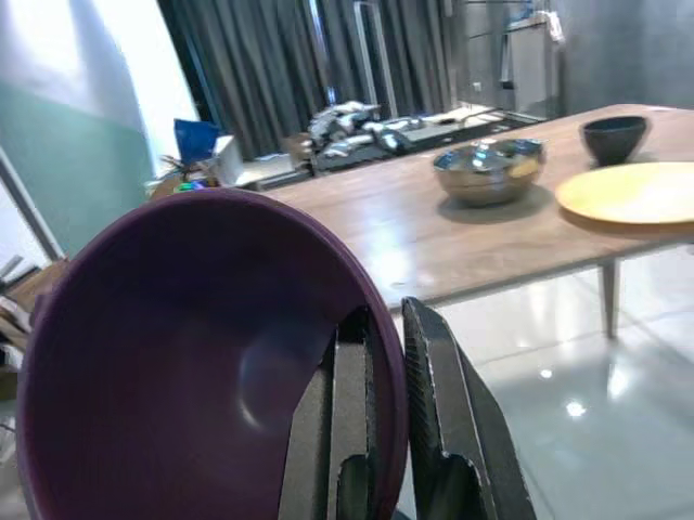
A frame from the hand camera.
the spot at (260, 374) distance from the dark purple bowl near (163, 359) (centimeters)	3
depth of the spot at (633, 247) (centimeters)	47
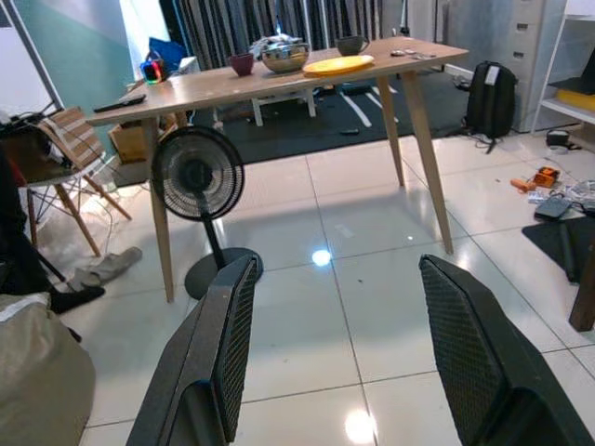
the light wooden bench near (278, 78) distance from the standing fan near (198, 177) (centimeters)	42
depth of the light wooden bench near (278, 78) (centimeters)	114
